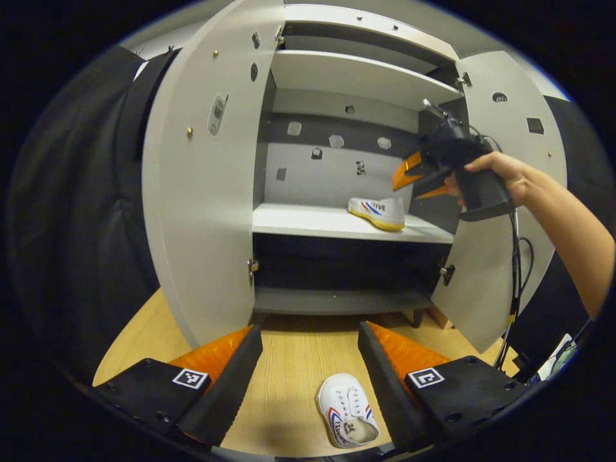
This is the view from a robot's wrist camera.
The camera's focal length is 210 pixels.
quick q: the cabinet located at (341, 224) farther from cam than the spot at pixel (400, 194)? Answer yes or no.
No.

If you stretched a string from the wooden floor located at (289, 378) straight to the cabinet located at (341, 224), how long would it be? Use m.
About 0.383 metres.

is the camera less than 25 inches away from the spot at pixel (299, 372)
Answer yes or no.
Yes.

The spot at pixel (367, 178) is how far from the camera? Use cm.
About 58.8 centimetres.

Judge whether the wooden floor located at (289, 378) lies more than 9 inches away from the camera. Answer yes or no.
Yes.

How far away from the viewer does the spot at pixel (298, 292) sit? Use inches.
About 18.5 inches.

